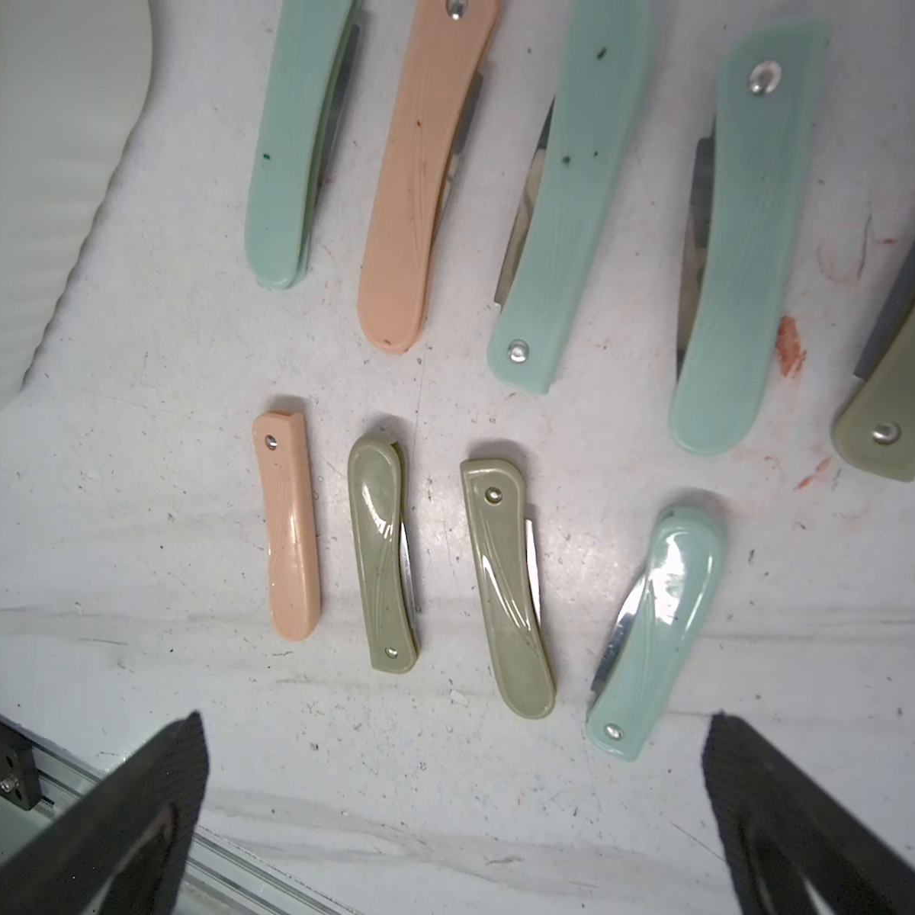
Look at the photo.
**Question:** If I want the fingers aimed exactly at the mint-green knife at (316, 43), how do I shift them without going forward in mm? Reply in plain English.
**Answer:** The lateral and vertical move bringing the gripper in line with the mint-green knife at (316, 43) is 40 mm left and 121 mm up.

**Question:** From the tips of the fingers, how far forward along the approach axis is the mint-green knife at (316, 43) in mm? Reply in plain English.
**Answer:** To be level with the mint-green knife at (316, 43), the gripper must still advance 118 mm.

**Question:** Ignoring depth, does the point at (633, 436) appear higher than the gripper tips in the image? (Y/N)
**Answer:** Y.

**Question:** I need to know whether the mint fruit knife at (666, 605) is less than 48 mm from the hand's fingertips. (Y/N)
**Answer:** N

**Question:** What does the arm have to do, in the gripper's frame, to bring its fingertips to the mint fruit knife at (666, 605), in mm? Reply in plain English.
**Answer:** The hand-frame displacement from the fingertips to the mint fruit knife at (666, 605) is 68 mm right, 25 mm down and 65 mm forward.

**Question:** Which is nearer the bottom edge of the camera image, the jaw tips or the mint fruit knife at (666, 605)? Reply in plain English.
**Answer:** The jaw tips are nearer the bottom of the camera image than the mint fruit knife at (666, 605).

